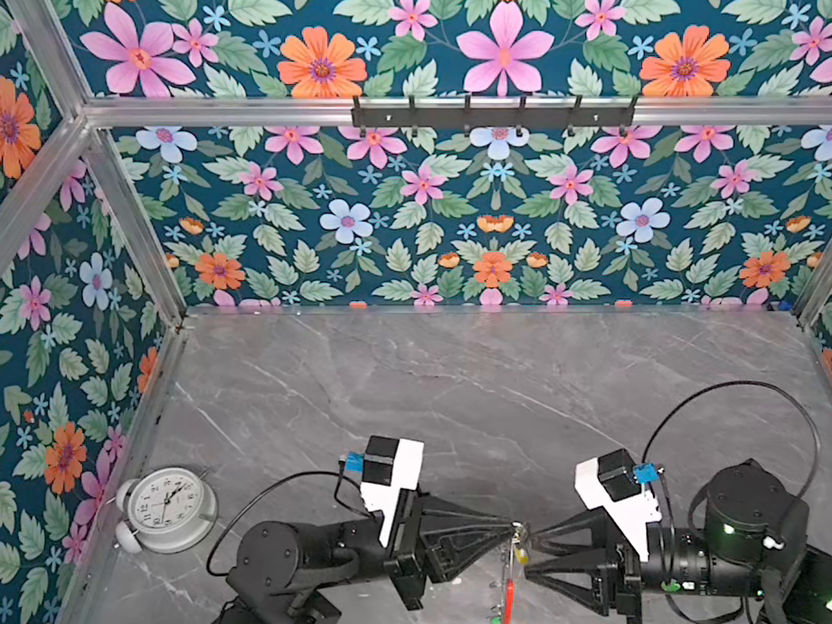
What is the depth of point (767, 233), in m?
1.146
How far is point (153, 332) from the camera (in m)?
1.221
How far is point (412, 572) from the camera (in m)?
0.546
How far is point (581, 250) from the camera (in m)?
1.173
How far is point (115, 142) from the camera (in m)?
1.005
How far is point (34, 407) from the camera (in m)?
0.894
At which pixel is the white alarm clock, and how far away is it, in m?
(161, 510), 0.927 m
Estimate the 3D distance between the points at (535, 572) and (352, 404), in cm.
57.8
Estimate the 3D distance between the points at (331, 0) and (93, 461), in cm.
75.6
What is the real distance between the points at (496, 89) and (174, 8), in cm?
43.5
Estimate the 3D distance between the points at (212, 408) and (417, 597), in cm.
66.1
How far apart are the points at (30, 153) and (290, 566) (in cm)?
70.6
